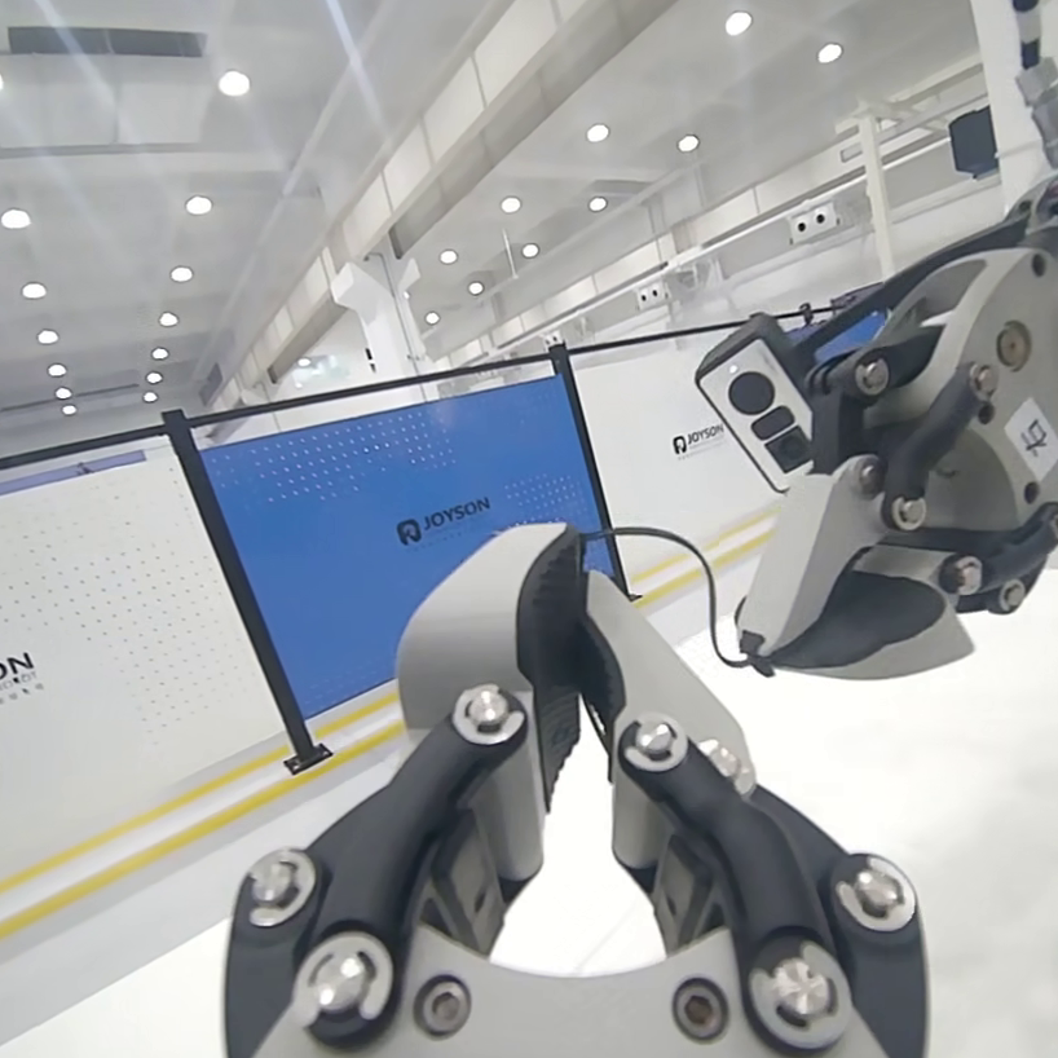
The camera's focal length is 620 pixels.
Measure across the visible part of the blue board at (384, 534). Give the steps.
True size ≈ 135.2 cm
Edges: (253, 585), (582, 460)
Apparent size = √((582 - 253)² + (585 - 460)²) = 352 px
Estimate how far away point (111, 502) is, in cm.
172.4
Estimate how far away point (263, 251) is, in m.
5.423
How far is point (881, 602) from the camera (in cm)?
14.7
